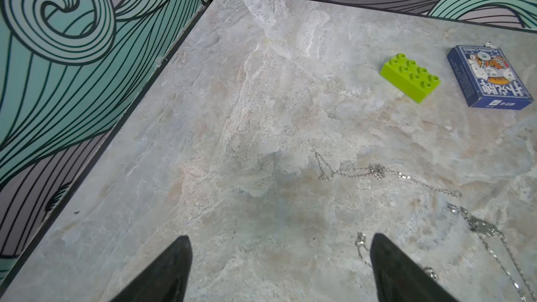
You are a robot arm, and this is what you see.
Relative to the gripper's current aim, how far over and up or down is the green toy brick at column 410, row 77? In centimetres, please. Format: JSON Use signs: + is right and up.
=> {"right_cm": 16.6, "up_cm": 2.7}
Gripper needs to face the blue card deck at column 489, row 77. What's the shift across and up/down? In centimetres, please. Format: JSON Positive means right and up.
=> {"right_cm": 26.4, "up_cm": 2.8}
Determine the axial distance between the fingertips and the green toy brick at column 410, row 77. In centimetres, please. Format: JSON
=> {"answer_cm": 19.2}
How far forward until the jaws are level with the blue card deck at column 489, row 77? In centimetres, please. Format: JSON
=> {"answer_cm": 18.9}
